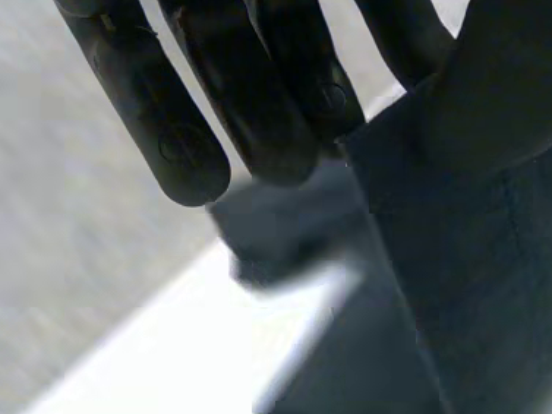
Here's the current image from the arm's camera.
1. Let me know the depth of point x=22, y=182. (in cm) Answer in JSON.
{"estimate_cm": 59.3}
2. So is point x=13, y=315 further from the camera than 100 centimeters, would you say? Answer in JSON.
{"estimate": false}
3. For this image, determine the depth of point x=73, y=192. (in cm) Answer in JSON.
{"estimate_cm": 60.8}
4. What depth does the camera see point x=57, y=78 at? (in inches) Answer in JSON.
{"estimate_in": 23.3}
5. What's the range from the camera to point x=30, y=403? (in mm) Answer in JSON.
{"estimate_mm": 616}
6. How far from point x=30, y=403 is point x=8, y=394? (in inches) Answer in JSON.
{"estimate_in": 0.9}
